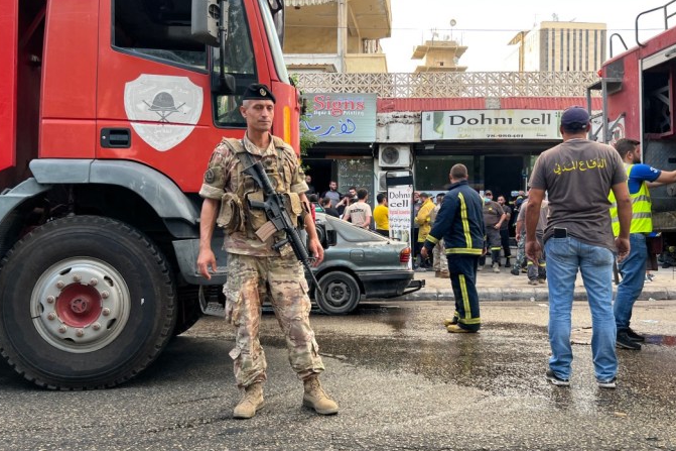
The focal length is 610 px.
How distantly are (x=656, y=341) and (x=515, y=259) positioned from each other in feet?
28.5

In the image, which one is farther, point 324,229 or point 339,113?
point 339,113

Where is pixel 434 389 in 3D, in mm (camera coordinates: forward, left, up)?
(4071, -645, -1094)

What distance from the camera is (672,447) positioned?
3020 mm

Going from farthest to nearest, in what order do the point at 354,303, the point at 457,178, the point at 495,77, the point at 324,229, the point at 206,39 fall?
the point at 495,77
the point at 354,303
the point at 457,178
the point at 324,229
the point at 206,39

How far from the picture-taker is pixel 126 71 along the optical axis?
412 centimetres

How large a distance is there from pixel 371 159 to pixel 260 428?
15.5 metres

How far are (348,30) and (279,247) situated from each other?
2348cm

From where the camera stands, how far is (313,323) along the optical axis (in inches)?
290

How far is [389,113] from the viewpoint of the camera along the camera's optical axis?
57.1 feet

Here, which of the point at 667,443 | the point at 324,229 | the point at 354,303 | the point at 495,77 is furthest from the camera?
the point at 495,77

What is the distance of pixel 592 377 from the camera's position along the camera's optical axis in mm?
4363

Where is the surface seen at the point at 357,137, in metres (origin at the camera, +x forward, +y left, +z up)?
(17.24, -0.54, 2.48)

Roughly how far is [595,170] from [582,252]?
57 centimetres

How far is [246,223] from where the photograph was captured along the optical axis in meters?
3.60

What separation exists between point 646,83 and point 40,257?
253 inches

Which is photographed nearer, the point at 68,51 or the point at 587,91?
the point at 68,51

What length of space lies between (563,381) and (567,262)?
0.81 metres

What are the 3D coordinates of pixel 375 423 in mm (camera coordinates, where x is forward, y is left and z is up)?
(3380, -206, -1092)

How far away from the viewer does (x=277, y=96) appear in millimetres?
4276

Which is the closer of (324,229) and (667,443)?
(667,443)

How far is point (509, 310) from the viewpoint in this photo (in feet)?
28.2

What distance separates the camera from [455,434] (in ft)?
10.5
